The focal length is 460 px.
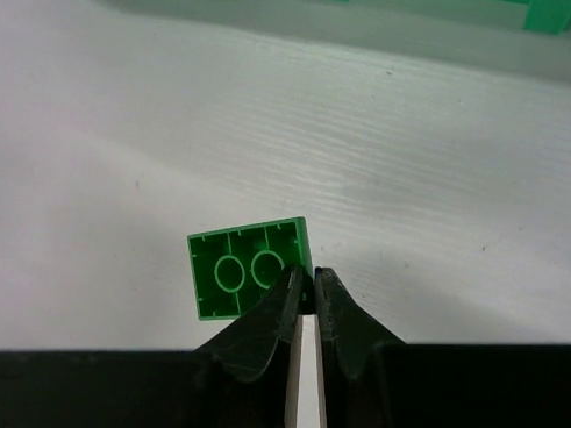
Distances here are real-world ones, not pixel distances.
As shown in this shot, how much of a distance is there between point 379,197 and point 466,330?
0.07m

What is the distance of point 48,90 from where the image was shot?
0.32 m

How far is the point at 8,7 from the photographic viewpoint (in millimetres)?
327

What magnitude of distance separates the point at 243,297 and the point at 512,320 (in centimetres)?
12.2

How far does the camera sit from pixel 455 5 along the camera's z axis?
0.19m

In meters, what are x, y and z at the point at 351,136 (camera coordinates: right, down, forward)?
(0.033, -0.038, 0.222)

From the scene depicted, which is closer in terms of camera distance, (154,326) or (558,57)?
(558,57)

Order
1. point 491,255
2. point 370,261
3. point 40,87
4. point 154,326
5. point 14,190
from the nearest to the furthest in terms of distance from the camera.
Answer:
point 491,255 → point 370,261 → point 154,326 → point 40,87 → point 14,190

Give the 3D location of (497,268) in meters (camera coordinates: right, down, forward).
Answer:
(0.094, 0.024, 0.198)

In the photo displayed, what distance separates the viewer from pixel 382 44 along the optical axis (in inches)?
8.28

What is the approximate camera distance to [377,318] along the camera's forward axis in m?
0.23

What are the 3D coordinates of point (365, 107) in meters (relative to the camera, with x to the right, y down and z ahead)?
(0.039, -0.051, 0.218)

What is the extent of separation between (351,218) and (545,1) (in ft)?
0.40

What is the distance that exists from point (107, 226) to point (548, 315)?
26.0 cm

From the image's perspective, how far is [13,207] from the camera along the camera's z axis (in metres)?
0.35

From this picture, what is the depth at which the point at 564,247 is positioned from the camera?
18.5 cm

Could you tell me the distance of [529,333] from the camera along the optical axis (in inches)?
7.68

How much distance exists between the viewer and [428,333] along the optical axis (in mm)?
216

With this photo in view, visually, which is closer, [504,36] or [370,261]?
[504,36]

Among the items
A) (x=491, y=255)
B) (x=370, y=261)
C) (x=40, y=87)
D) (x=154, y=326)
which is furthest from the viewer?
(x=40, y=87)

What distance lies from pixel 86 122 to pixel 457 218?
239 mm

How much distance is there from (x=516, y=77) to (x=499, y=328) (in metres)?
0.11

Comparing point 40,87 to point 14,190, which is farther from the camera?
point 14,190
